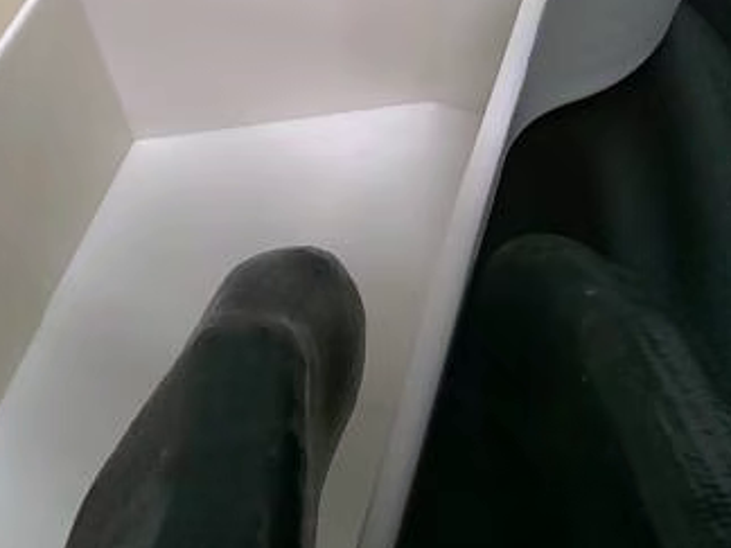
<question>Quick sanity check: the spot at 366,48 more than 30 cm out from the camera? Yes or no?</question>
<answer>No.</answer>
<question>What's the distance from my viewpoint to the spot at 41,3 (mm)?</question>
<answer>Around 121 mm.</answer>
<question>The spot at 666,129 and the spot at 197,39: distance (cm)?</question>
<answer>Around 6.8 cm.</answer>
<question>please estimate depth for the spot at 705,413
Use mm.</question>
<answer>Around 64 mm.</answer>
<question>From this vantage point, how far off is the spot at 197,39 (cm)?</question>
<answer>Around 12.5 cm.</answer>
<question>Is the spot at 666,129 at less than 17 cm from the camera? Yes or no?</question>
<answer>Yes.</answer>
